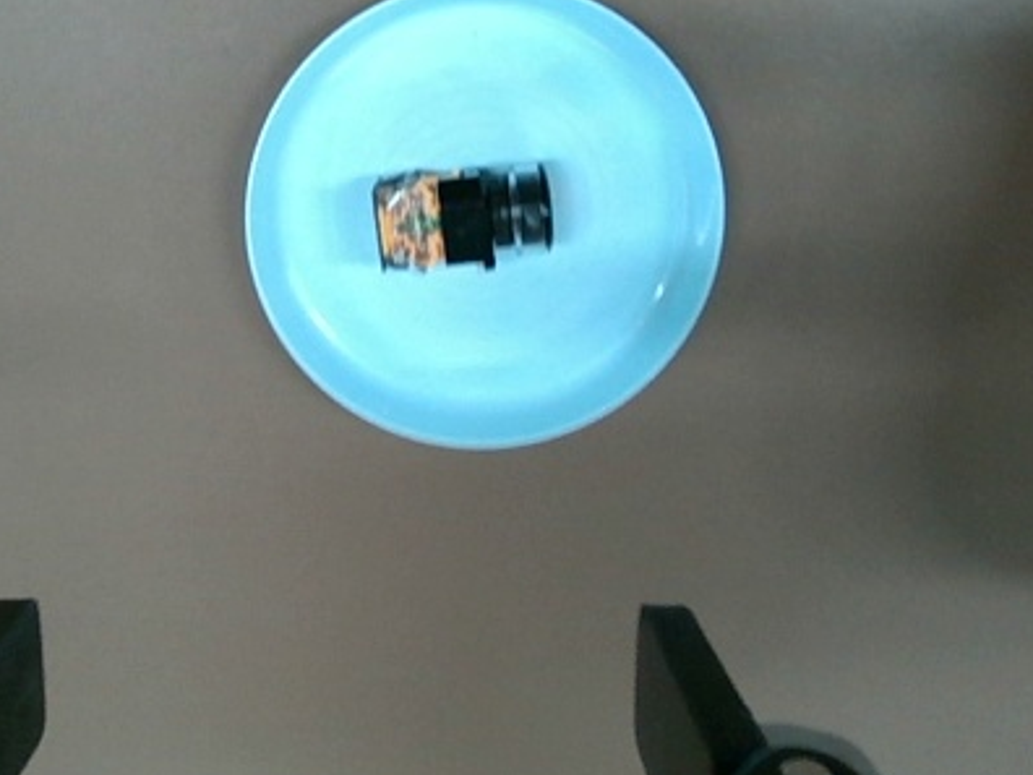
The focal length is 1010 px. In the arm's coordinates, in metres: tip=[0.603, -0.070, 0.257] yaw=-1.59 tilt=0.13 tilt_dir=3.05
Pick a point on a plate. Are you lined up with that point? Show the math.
Plate: at (343, 335)
Spot straight below the gripper: (382, 292)
Gap right in the picture ≈ -0.017 m
Gap up in the picture ≈ -0.017 m
Picture right, in the arm's axes = (cos(yaw), sin(yaw)) = (cos(-1.59), sin(-1.59)) = (-0.019, -1.000)
Picture up, in the arm's axes = (-sin(yaw), cos(yaw)) = (1.000, -0.019)
Move = gap right * picture right + gap up * picture up = -0.017 * (-0.019, -1.000) + (-0.017) * (1.000, -0.019) = (-0.017, 0.017) m
New position = tip + move = (0.603, -0.070) + (-0.017, 0.017) = (0.586, -0.053) m
Length of the move = sqrt((-0.017)^2 + 0.017^2) = 0.024 m
Lined up (within 0.02 m)? 0.024 >= 0.02, so no
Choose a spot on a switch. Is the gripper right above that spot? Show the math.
Switch: at (465, 217)
Spot straight below the gripper: (382, 292)
Gap right in the picture ≈ 0.032 m
Gap up in the picture ≈ 0.035 m
Picture right, in the arm's axes = (cos(yaw), sin(yaw)) = (cos(-1.59), sin(-1.59)) = (-0.019, -1.000)
Picture up, in the arm's axes = (-sin(yaw), cos(yaw)) = (1.000, -0.019)
Move = gap right * picture right + gap up * picture up = 0.032 * (-0.019, -1.000) + 0.035 * (1.000, -0.019) = (0.034, -0.033) m
New position = tip + move = (0.603, -0.070) + (0.034, -0.033) = (0.637, -0.103) m
Length of the move = sqrt(0.034^2 + (-0.033)^2) = 0.047 m
Lined up (within 0.02 m)? 0.047 >= 0.02, so no
